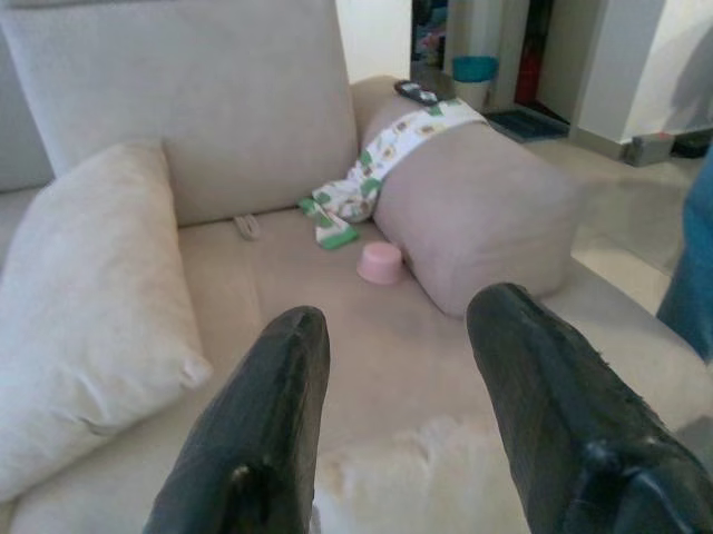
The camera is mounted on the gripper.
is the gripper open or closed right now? open
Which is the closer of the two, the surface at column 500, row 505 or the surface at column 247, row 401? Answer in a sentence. It's the surface at column 247, row 401.
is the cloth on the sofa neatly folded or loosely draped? loosely draped
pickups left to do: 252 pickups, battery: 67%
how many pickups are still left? there are 252 pickups left to do.
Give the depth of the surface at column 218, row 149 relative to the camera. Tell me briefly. Somewhere near 88.2cm.
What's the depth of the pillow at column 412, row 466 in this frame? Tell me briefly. Close to 36.2cm.
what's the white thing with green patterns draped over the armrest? a piece of cloth
